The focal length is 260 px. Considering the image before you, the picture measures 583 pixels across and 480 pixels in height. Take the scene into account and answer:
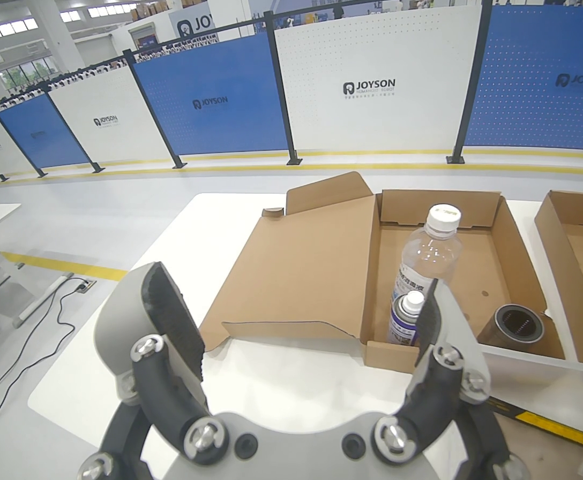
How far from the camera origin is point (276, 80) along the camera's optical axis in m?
2.26

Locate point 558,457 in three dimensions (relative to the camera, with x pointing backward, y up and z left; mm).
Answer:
(-210, -228, -284)

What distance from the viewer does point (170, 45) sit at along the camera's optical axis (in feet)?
7.72

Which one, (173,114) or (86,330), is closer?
(86,330)

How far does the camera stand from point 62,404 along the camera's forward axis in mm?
362

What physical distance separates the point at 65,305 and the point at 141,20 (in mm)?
2868

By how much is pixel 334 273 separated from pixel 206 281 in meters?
0.26

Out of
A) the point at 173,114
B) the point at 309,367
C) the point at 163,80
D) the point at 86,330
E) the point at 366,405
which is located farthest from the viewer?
the point at 173,114

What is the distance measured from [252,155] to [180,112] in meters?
0.82

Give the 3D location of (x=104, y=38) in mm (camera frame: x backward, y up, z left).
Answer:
(-2906, 2248, 2085)

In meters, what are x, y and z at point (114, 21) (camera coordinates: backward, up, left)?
(-2.897, 2.433, 1.968)

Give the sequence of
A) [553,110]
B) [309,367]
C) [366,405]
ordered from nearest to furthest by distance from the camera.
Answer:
[366,405] < [309,367] < [553,110]

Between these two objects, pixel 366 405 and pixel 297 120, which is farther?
pixel 297 120

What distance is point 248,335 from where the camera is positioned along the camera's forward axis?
364 millimetres

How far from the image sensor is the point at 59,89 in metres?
2.96

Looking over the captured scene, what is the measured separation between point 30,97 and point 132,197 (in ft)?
7.22

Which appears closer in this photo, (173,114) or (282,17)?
(282,17)

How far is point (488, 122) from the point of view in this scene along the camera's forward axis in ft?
6.47

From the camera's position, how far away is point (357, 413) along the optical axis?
0.29 m

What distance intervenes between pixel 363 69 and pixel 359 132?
47.4 centimetres

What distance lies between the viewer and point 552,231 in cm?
38.2

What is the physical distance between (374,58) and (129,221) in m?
2.37

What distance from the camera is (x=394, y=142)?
2299mm
